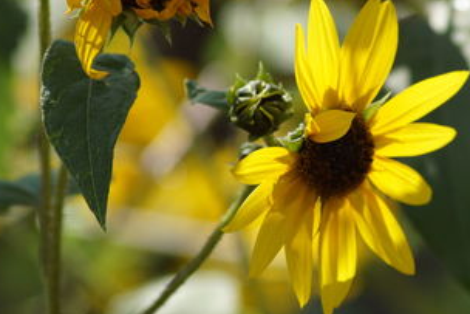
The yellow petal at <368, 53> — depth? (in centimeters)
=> 40.9cm
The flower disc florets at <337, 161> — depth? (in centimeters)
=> 41.9cm
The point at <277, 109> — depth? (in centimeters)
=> 41.1cm
